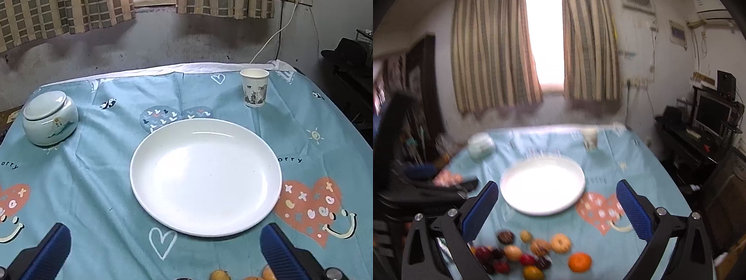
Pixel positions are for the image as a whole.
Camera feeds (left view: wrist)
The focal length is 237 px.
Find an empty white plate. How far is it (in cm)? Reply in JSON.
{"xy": [205, 177], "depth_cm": 40.2}
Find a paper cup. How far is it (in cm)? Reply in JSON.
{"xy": [253, 87], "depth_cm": 51.0}
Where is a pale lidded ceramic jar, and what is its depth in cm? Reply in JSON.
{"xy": [49, 118], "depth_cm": 45.2}
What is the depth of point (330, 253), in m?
0.282
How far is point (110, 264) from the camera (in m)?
0.306
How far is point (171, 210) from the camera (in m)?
0.359
